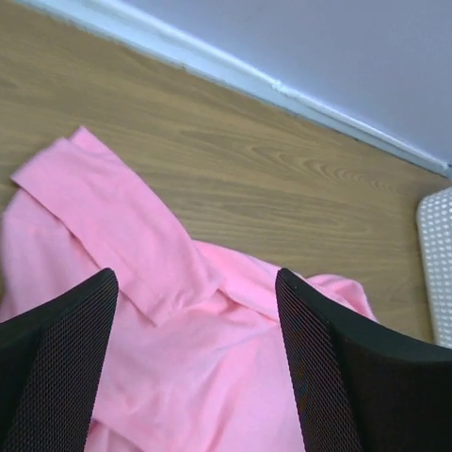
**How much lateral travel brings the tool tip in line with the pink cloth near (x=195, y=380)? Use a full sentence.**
I need to move sideways to line up with the pink cloth, and the move is 8 millimeters to the left.

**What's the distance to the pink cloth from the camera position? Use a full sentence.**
The camera is separated from the pink cloth by 339 millimeters.

